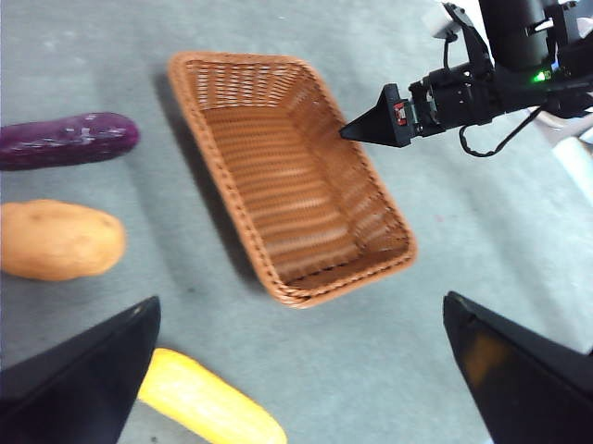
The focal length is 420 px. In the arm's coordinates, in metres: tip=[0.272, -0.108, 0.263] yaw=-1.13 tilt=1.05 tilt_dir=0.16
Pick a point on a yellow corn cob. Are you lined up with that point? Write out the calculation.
Yellow corn cob: pixel (180, 388)
Going straight down, the gripper lands at: (163, 437)
Offset right in the picture ≈ 0.000 m
Offset up in the picture ≈ 0.025 m
Picture right, in the arm's axes = (cos(yaw), sin(yaw)) = (cos(-1.13), sin(-1.13)) = (0.427, -0.904)
Picture up, in the arm's axes = (-sin(yaw), cos(yaw)) = (0.904, 0.427)
Move = offset right × picture right + offset up × picture up = 0.000 × (0.427, -0.904) + 0.025 × (0.904, 0.427) = (0.023, 0.011) m
Target = tip + move = (0.272, -0.108) + (0.023, 0.011) = (0.295, -0.097) m
Length of the move = √(0.023² + 0.011²) = 0.025 m
Lined up (within 0.02 m)? 0.025 ≥ 0.02, so no
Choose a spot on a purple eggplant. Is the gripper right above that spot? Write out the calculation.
Purple eggplant: pixel (87, 138)
Going straight down, the gripper lands at: (163, 437)
Offset right in the picture ≈ -0.116 m
Offset up in the picture ≈ 0.230 m
Picture right, in the arm's axes = (cos(yaw), sin(yaw)) = (cos(-1.13), sin(-1.13)) = (0.427, -0.904)
Picture up, in the arm's axes = (-sin(yaw), cos(yaw)) = (0.904, 0.427)
Move = offset right × picture right + offset up × picture up = -0.116 × (0.427, -0.904) + 0.230 × (0.904, 0.427) = (0.158, 0.203) m
Target = tip + move = (0.272, -0.108) + (0.158, 0.203) = (0.430, 0.095) m
Length of the move = √(0.158² + 0.203²) = 0.257 m
Lined up (within 0.02 m)? 0.257 ≥ 0.02, so no
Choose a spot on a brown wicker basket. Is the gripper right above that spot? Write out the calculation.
Brown wicker basket: pixel (321, 228)
Going straight down, the gripper lands at: (163, 437)
Offset right in the picture ≈ 0.137 m
Offset up in the picture ≈ 0.225 m
Picture right, in the arm's axes = (cos(yaw), sin(yaw)) = (cos(-1.13), sin(-1.13)) = (0.427, -0.904)
Picture up, in the arm's axes = (-sin(yaw), cos(yaw)) = (0.904, 0.427)
Move = offset right × picture right + offset up × picture up = 0.137 × (0.427, -0.904) + 0.225 × (0.904, 0.427) = (0.262, -0.028) m
Target = tip + move = (0.272, -0.108) + (0.262, -0.028) = (0.534, -0.136) m
Length of the move = √(0.262² + (-0.028)²) = 0.263 m
Lined up (within 0.02 m)? 0.263 ≥ 0.02, so no
